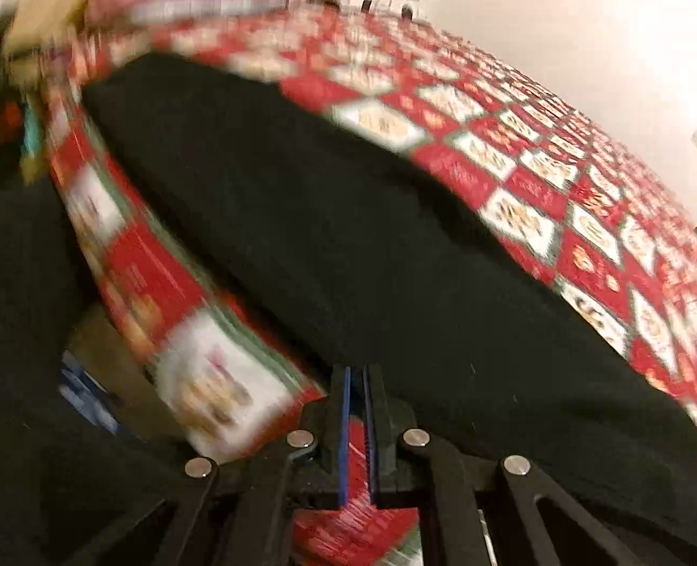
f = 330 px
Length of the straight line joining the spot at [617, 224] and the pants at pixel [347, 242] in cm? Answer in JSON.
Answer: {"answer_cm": 44.0}
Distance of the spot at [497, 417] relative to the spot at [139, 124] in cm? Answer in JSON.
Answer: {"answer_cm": 35.7}
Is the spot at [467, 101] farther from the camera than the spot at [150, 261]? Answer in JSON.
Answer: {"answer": true}
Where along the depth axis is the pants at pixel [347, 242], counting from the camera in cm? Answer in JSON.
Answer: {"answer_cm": 19.4}
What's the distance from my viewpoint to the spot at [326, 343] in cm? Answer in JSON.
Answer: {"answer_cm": 16.3}
